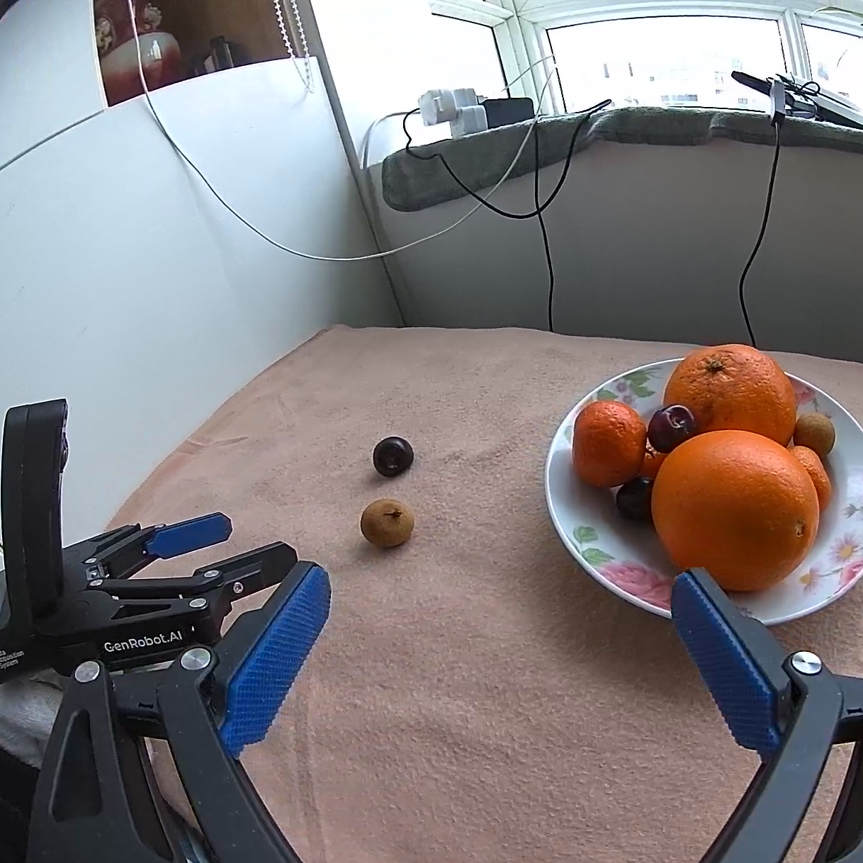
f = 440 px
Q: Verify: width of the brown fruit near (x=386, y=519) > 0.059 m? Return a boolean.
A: False
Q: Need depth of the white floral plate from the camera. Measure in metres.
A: ~0.180 m.
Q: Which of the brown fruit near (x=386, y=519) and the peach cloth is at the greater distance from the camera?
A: The brown fruit.
